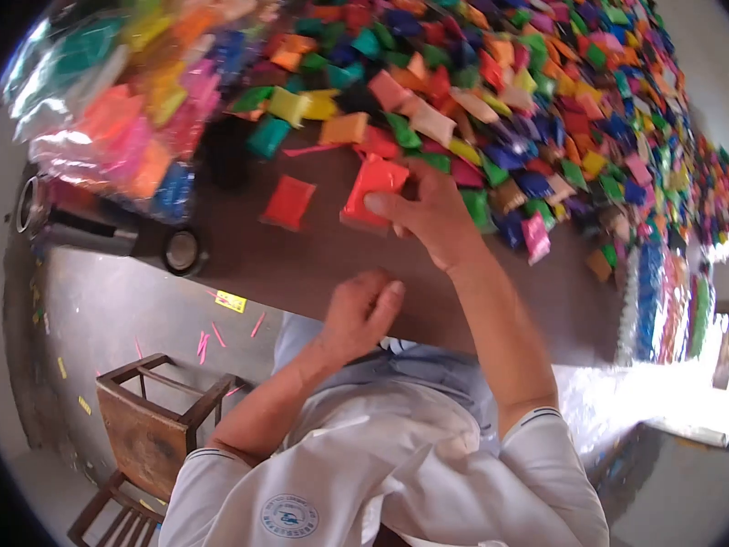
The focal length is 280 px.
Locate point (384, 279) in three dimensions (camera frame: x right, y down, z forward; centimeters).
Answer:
(2.2, 0.7, 30.6)

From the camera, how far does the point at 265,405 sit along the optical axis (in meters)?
0.296

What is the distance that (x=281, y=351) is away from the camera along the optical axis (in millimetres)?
465

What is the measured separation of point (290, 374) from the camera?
1.018 feet

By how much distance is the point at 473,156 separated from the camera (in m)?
0.344

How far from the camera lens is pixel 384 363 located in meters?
0.458

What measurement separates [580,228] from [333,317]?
1.465 ft

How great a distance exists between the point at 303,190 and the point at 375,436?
1.054 ft

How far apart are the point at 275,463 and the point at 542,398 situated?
324 mm

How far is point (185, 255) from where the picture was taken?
0.308 m

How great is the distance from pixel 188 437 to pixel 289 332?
0.452 metres

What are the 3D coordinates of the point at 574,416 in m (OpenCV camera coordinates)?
(0.562, 0.399, 0.524)

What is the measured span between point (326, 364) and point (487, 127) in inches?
15.79

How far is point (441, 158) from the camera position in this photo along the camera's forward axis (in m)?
0.359

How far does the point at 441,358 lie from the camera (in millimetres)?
498

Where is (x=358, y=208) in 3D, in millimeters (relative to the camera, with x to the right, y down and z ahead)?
(-6, -61, 256)

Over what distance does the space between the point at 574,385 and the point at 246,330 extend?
3.535 feet

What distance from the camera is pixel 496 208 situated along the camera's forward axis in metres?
0.372
